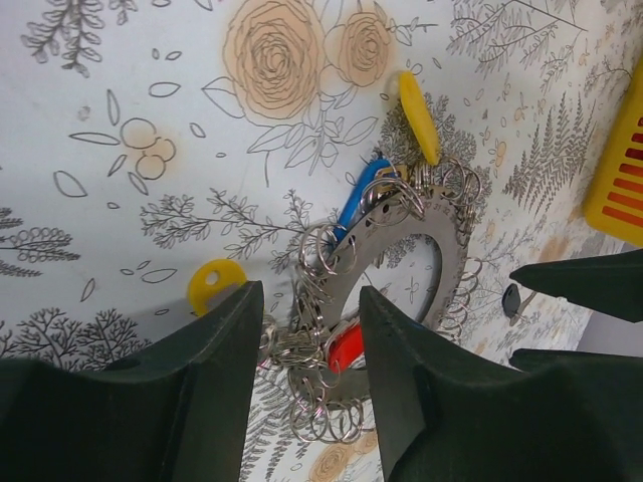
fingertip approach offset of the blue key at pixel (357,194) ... 46 millimetres
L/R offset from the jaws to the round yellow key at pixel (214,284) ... 35 millimetres left
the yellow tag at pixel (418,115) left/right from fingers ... 46 millimetres right
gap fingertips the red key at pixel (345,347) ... 65 millimetres
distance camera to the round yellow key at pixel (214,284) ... 144 millimetres
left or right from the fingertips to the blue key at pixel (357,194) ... right
